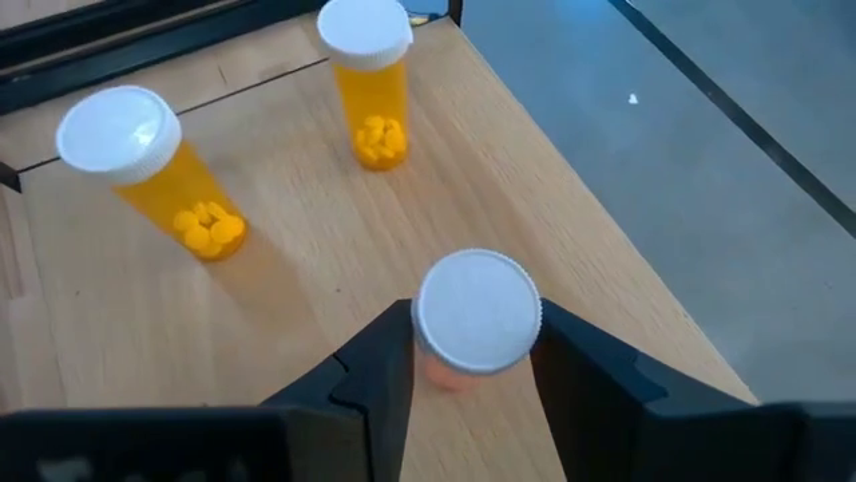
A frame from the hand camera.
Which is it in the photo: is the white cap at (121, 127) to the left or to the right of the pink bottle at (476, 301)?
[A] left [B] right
[A] left
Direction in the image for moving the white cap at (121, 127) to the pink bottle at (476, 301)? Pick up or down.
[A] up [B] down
[B] down
